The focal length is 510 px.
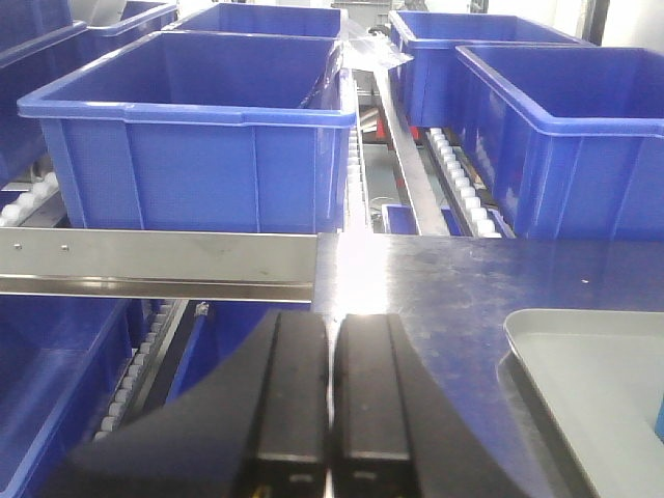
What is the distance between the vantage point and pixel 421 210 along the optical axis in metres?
0.658

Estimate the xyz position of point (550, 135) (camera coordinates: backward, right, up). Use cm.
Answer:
(-53.6, 23.8, 9.5)

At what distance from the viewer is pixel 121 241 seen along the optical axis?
59.7 cm

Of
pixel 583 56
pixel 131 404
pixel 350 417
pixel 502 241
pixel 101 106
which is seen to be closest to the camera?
pixel 350 417

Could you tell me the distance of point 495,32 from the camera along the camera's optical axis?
1.354 m

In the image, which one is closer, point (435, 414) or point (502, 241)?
point (435, 414)

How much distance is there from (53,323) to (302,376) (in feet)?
4.135

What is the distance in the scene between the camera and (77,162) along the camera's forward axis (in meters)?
0.561

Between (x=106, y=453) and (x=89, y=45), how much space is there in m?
1.017

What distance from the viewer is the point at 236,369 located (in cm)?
9.1

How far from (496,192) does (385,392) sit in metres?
0.683

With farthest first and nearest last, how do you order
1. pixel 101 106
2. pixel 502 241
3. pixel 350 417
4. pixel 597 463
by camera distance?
1. pixel 502 241
2. pixel 101 106
3. pixel 597 463
4. pixel 350 417

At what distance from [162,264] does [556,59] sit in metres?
0.761

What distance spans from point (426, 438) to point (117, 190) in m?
0.565

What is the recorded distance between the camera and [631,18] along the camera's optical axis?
3.903 feet

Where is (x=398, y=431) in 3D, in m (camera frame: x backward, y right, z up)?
(-0.078, 0.012, -0.031)

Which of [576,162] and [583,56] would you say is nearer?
[576,162]

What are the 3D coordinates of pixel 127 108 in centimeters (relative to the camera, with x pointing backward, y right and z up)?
(-52.1, -19.6, 12.0)

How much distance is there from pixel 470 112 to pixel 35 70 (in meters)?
0.695

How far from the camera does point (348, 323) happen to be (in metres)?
0.111

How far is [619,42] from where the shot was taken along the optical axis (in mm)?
1235

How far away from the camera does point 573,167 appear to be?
557mm
